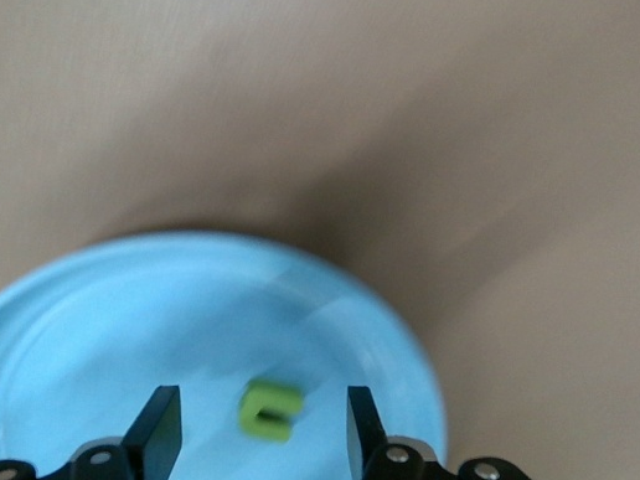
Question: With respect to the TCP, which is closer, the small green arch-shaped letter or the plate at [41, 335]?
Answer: the small green arch-shaped letter

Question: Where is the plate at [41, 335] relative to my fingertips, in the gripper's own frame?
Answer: left 8.3 cm, up 2.1 cm and forward 1.5 cm

